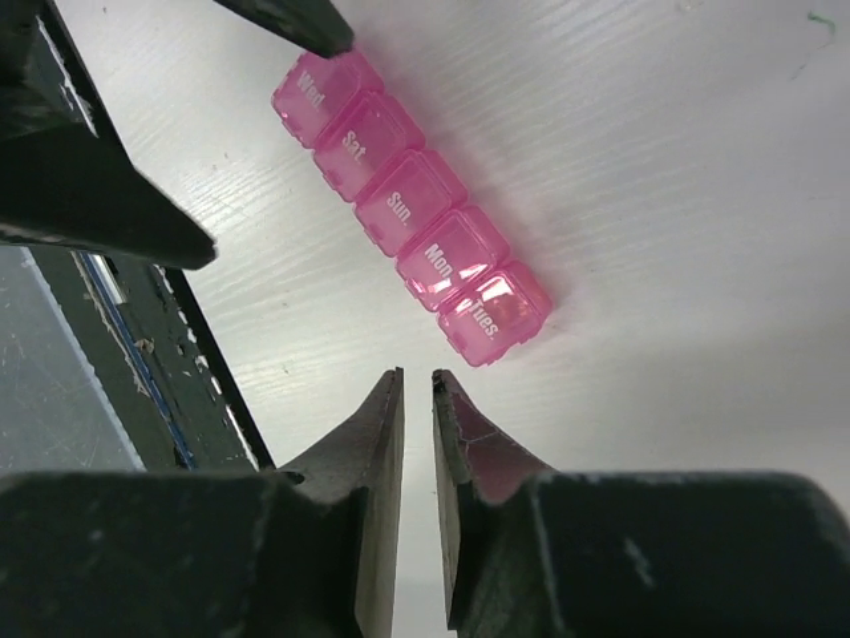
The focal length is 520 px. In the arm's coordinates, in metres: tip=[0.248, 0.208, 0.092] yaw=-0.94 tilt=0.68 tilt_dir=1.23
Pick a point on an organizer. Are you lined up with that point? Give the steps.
Organizer: at (456, 265)
Spot straight below the gripper: (483, 317)
Offset right in the image ≈ -0.012 m
Offset up in the image ≈ 0.019 m
Image right, in the arm's axes = (cos(yaw), sin(yaw)) = (cos(-0.94), sin(-0.94)) = (0.590, -0.808)
Image up, in the arm's axes = (-sin(yaw), cos(yaw)) = (0.808, 0.590)
Move = offset right * image right + offset up * image up = -0.012 * (0.590, -0.808) + 0.019 * (0.808, 0.590) = (0.008, 0.021) m
Goal = tip + move = (0.248, 0.208) + (0.008, 0.021) = (0.256, 0.229) m
Length of the move = sqrt(0.008^2 + 0.021^2) = 0.022 m
Lined up (within 0.02 m)? 0.022 >= 0.02, so no
